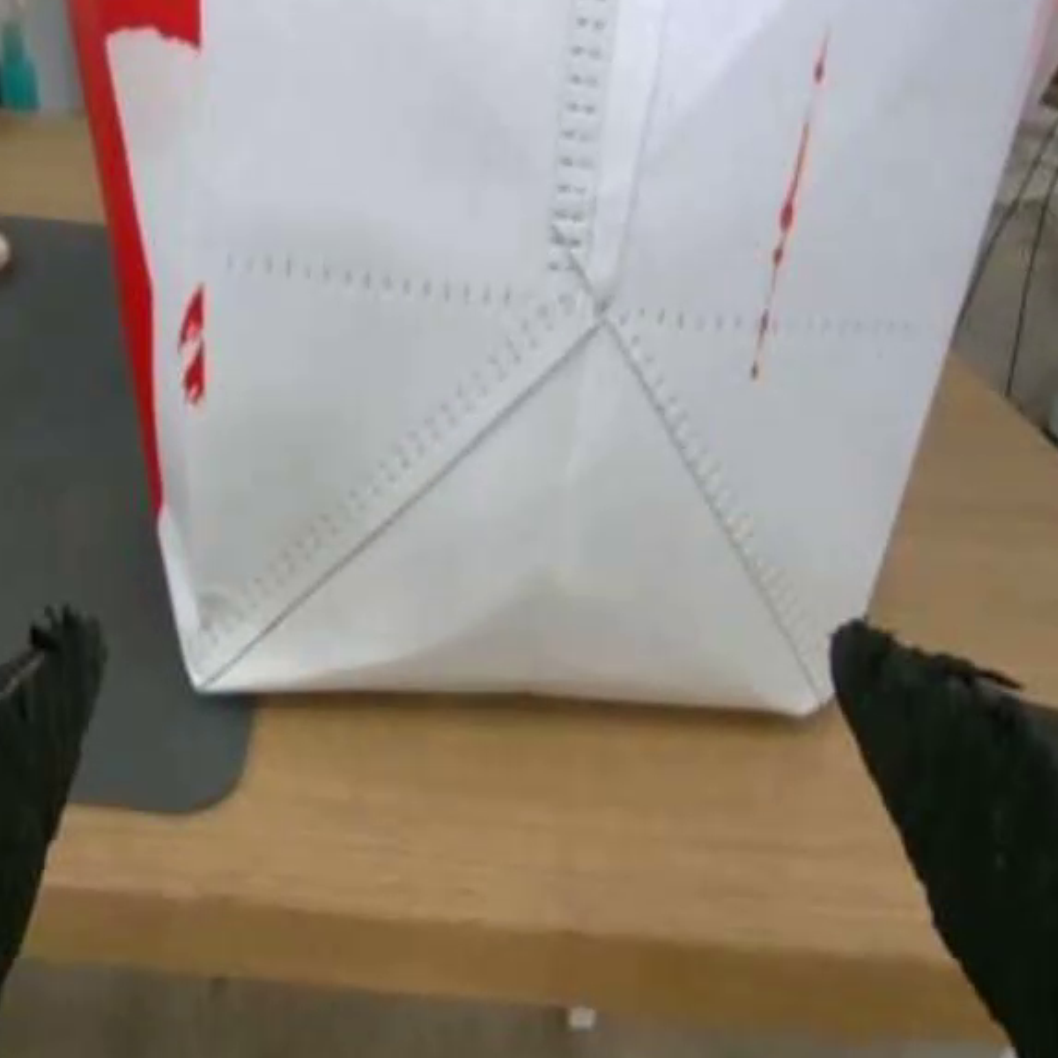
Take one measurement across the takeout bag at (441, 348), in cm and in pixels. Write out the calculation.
Real size ≈ 22.6 cm
Opposite edges: (128, 348), (946, 348)
Size in pixels = 946 - 128 = 818 px
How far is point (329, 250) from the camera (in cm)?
22.2
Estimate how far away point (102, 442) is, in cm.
38.6
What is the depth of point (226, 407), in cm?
23.9
